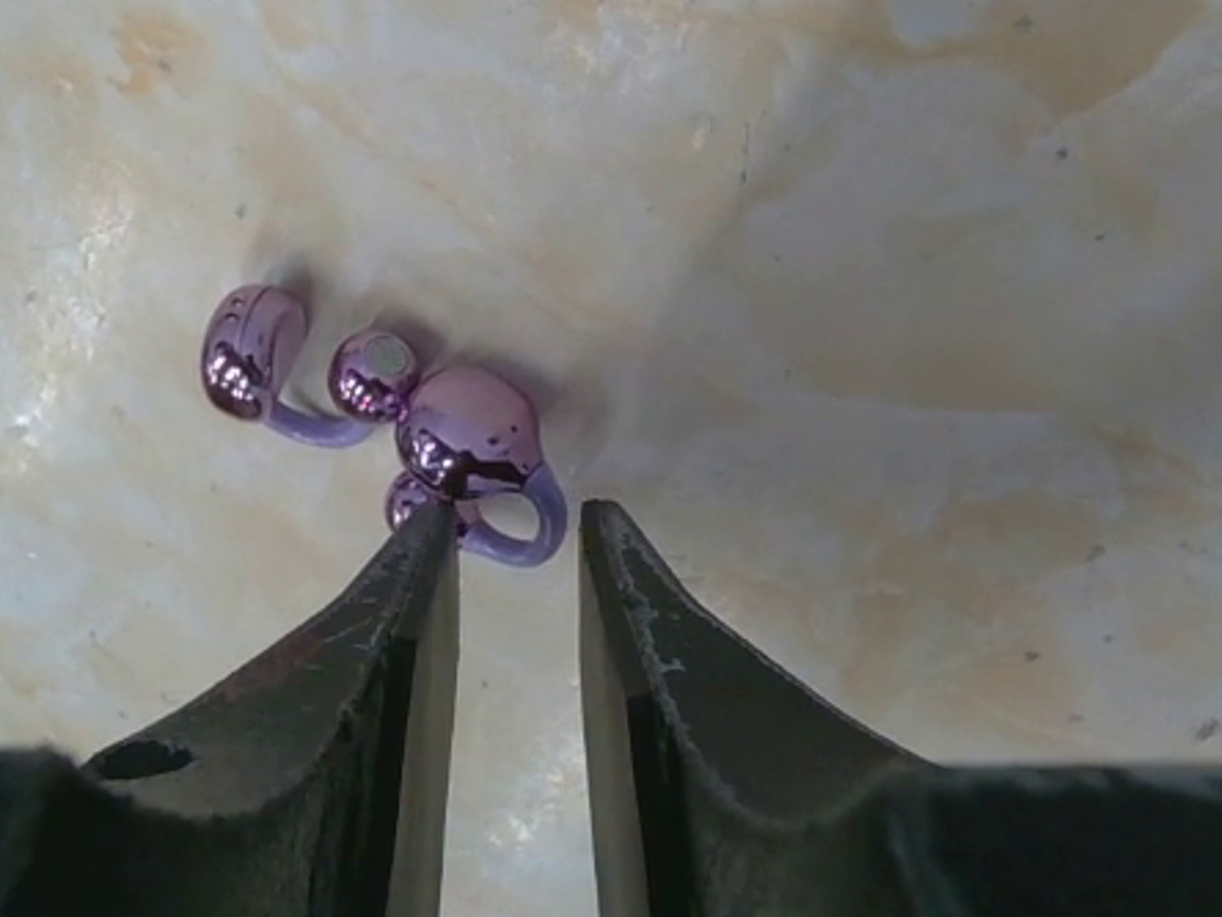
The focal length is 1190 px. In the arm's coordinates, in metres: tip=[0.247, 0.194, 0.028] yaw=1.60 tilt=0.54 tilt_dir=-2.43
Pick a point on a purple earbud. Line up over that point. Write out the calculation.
Purple earbud: pixel (254, 337)
Where the gripper would land: (543, 491)
Error right in the image ~ -0.040 m
Error up in the image ~ 0.017 m
Image right, in the arm's axes = (cos(yaw), sin(yaw)) = (cos(1.60), sin(1.60)) = (-0.029, 1.000)
Image up, in the arm's axes = (-sin(yaw), cos(yaw)) = (-1.000, -0.029)
Move = error right * image right + error up * image up = -0.040 * (-0.029, 1.000) + 0.017 * (-1.000, -0.029) = (-0.016, -0.040) m
New position = tip + move = (0.247, 0.194) + (-0.016, -0.040) = (0.231, 0.154) m
Distance to move = sqrt((-0.016)**2 + (-0.040)**2) = 0.043 m
Lined up to begin with (within 0.02 m)? 0.043 >= 0.02, so no
